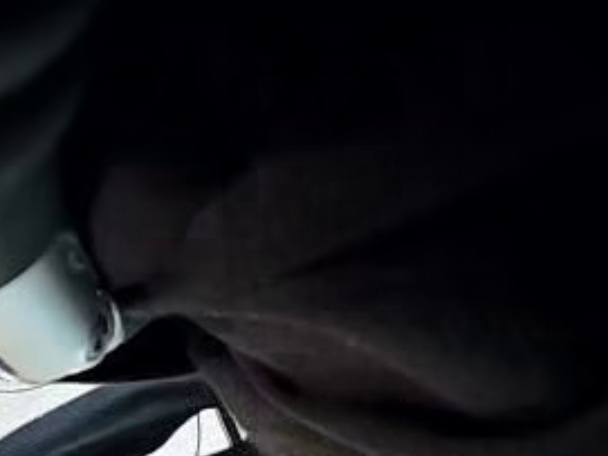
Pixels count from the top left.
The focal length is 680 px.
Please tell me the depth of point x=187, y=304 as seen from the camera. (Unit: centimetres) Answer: 7.9 centimetres or so.
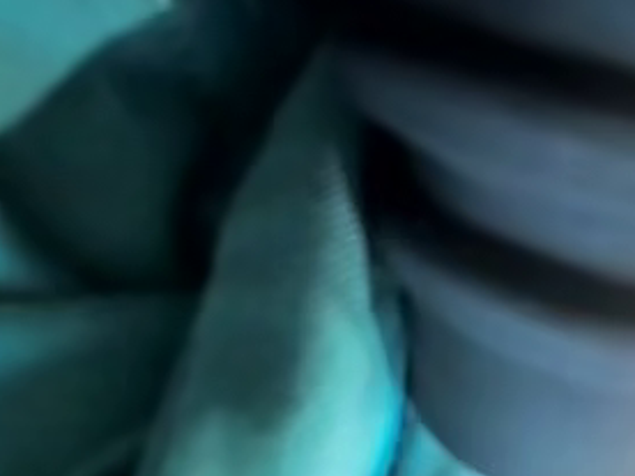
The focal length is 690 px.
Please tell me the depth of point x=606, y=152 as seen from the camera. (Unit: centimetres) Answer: 7.1 centimetres or so.
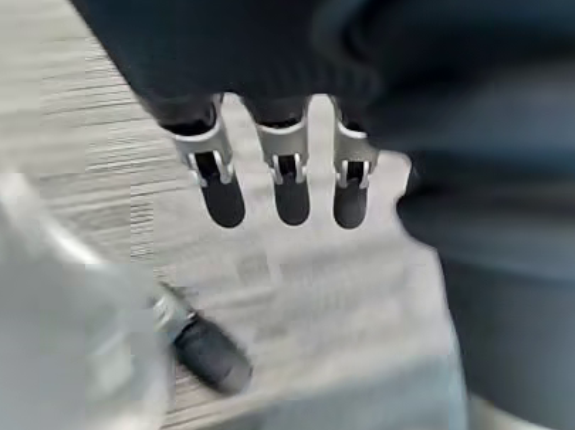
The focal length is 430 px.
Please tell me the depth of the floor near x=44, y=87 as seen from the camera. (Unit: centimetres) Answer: 59.2 centimetres or so.
